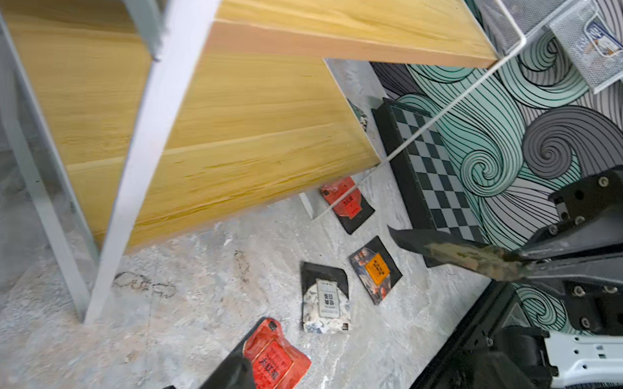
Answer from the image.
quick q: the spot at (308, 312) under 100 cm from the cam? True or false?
True.
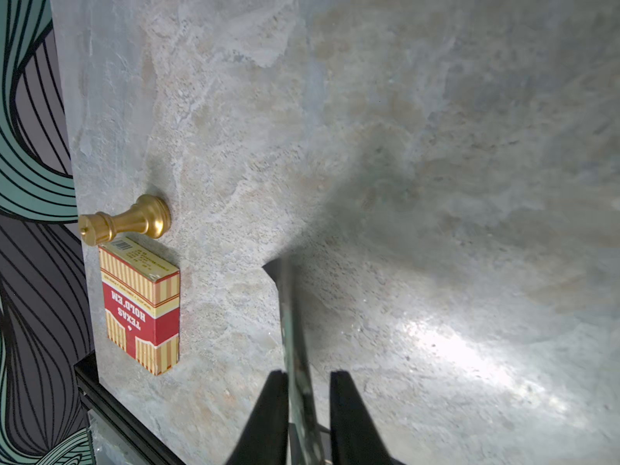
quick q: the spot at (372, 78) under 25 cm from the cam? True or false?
True.
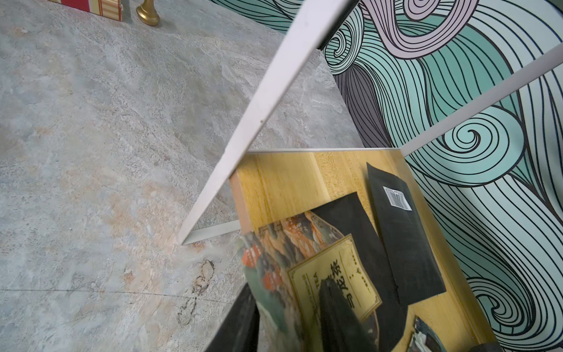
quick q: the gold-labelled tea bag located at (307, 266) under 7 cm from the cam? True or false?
False.
